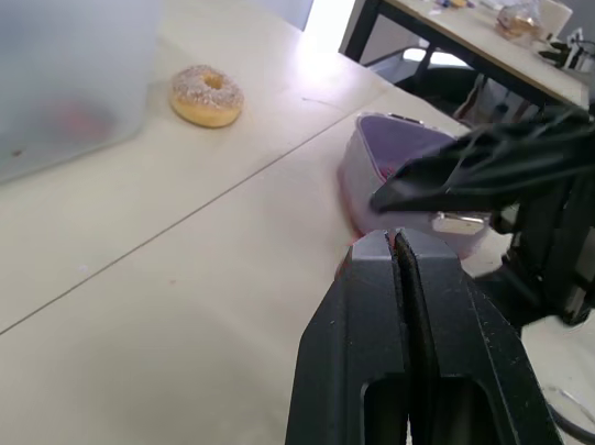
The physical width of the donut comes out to 2.8 inches.
